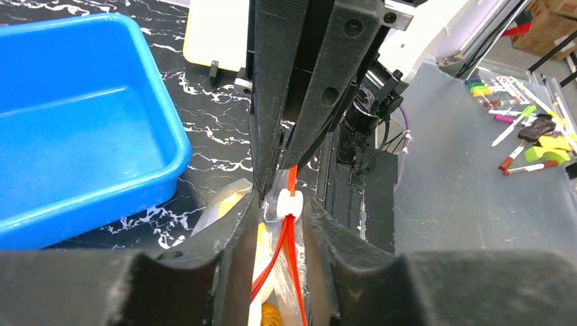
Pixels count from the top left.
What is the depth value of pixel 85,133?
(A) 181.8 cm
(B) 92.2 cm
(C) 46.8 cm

C

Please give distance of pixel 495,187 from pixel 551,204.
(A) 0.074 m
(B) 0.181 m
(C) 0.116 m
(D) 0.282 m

C

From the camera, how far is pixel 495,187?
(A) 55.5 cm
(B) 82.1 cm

A

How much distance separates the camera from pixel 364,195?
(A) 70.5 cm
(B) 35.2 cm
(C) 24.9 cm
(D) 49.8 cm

D

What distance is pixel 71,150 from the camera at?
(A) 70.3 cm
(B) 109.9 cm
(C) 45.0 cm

C

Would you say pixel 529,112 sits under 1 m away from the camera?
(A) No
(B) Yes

B

